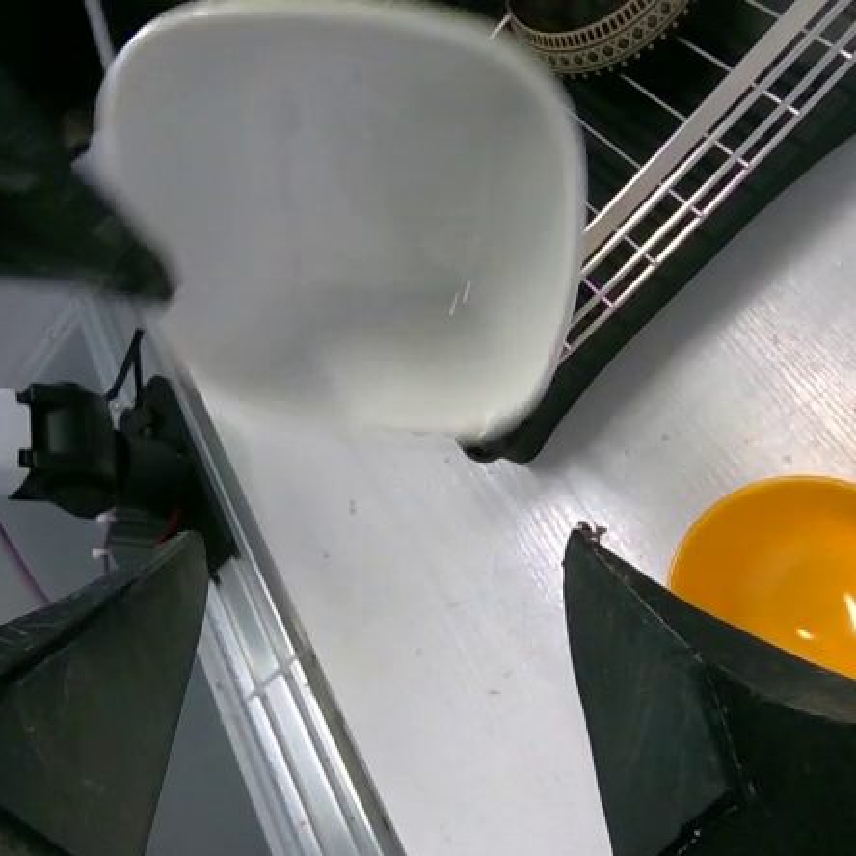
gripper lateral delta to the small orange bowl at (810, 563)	Right by 18.9 cm
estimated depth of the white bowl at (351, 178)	16.3 cm
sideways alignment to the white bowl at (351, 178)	Left by 0.8 cm
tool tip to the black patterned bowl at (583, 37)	34.8 cm
